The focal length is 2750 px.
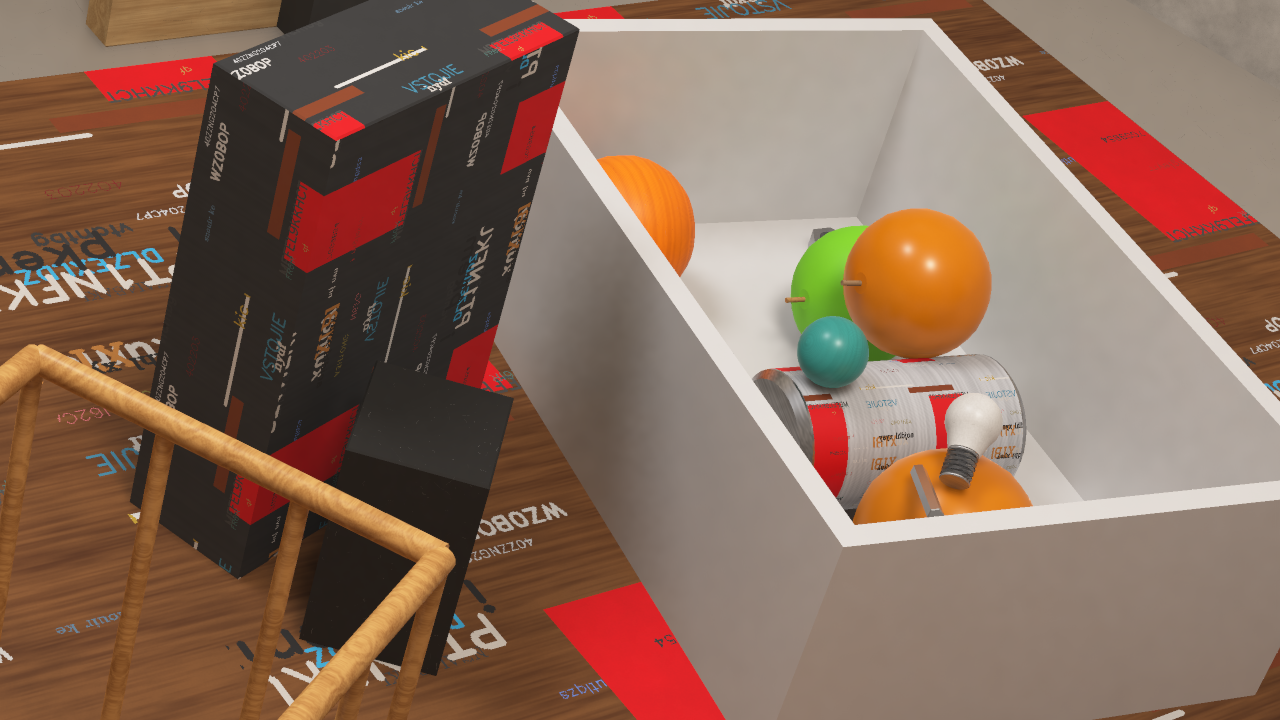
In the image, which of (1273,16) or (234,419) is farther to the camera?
(1273,16)

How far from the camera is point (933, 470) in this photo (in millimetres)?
1164

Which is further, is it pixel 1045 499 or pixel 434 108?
pixel 1045 499

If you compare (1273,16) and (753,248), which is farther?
(1273,16)

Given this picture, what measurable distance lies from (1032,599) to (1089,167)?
20.96 inches

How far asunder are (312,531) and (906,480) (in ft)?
0.825

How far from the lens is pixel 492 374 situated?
4.208 feet

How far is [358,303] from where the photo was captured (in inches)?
42.63

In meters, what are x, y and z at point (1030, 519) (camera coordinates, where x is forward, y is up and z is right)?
(1.088, -0.063, 0.154)

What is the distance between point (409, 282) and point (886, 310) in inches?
9.68

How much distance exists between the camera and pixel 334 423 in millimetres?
1120

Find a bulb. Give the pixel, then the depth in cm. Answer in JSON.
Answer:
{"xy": [968, 437], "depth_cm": 115.0}

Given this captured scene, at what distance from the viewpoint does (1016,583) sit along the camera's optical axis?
1.104 meters

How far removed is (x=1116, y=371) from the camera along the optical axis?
1.289 meters

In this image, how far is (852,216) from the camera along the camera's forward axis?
1.475 m

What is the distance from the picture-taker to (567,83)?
1.334m

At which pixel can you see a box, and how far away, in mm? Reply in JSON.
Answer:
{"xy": [417, 479], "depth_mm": 1052}

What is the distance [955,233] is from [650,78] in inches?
7.52

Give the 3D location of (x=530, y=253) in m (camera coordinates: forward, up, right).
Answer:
(1.264, 0.049, -0.050)
